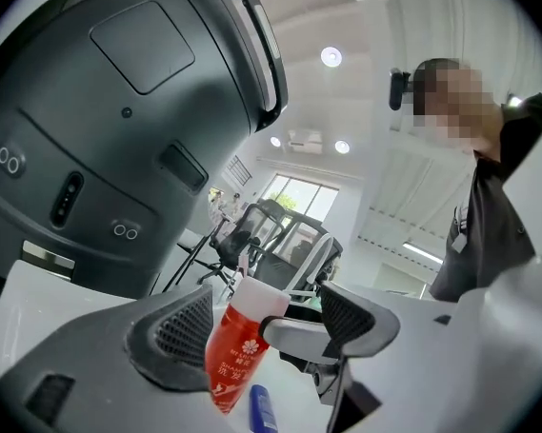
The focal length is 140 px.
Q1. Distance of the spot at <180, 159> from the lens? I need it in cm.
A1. The depth is 23.1 centimeters.

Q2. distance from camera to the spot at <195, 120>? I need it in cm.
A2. It's about 21.9 centimeters away.

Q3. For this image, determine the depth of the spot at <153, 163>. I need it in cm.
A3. The camera is 19.1 centimeters from the spot at <153, 163>.

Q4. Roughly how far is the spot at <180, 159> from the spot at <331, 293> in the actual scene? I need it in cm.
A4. Straight line: 30.0 centimeters.

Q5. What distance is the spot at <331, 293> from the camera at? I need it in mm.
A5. Somewhere near 96 millimeters.

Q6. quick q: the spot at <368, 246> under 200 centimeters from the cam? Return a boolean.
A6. false

